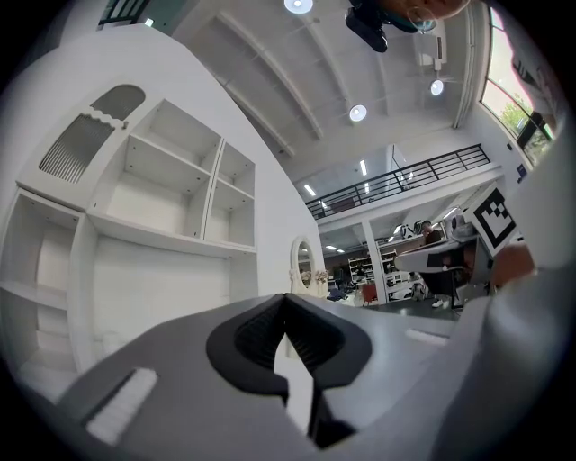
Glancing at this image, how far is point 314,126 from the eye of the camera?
178.76 inches

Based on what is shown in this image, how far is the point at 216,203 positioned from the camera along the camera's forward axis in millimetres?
767

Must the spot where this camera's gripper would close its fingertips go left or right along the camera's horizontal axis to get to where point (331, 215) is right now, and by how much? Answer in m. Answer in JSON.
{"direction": "right", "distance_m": 1.551}

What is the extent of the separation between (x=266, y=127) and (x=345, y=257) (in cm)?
685.7

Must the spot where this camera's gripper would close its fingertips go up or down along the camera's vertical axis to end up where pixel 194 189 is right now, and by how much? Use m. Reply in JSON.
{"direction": "up", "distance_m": 0.254}

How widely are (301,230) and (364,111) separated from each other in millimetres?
4085

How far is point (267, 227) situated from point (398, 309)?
3393 millimetres

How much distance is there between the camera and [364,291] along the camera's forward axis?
12.589 feet

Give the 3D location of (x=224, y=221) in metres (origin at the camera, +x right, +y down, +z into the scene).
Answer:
(-0.390, -0.046, 0.840)

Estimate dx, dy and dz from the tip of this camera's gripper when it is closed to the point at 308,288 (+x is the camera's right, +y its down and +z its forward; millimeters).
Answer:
(275, 672, 1425)

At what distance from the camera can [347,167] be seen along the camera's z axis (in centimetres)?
528.6

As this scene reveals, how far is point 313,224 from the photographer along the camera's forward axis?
2408 mm

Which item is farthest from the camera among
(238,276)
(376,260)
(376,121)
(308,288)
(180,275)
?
(376,121)

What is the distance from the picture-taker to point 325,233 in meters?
4.648

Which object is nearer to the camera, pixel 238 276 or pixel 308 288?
pixel 238 276

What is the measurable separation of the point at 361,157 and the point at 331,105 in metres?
2.304

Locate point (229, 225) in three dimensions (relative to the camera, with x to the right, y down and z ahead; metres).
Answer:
(-0.360, -0.017, 0.859)

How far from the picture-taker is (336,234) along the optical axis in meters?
5.045

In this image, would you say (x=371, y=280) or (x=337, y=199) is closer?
(x=337, y=199)

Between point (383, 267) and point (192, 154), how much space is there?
4.771m

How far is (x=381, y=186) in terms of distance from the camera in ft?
13.139

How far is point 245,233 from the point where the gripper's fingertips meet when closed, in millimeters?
678

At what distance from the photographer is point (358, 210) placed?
3.875 metres

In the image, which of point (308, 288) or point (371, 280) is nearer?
point (308, 288)

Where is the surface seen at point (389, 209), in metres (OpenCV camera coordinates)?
(3.094, -0.557, 3.422)

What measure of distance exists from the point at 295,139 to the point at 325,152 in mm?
1355

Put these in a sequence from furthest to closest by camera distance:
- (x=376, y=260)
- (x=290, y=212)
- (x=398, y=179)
1. (x=398, y=179)
2. (x=376, y=260)
3. (x=290, y=212)
